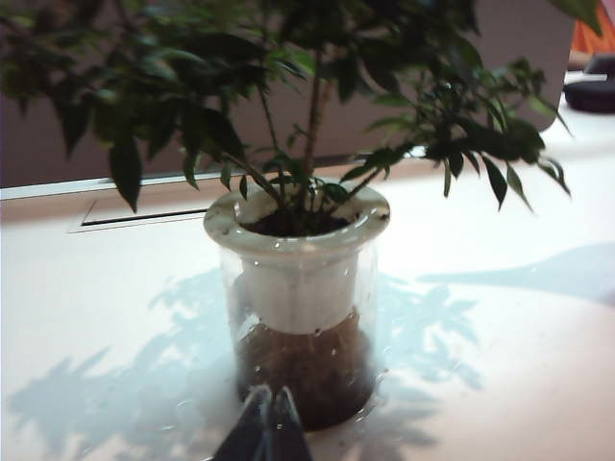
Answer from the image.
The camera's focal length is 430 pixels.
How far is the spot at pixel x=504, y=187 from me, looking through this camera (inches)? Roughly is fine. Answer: 9 inches
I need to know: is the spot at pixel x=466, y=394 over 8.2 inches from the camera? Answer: yes
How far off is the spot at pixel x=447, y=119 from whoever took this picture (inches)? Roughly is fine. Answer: 9 inches
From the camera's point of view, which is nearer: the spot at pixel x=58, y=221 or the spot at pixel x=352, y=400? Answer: the spot at pixel x=352, y=400
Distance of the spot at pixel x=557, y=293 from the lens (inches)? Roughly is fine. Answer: 16 inches
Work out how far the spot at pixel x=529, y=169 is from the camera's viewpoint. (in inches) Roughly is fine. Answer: 28 inches
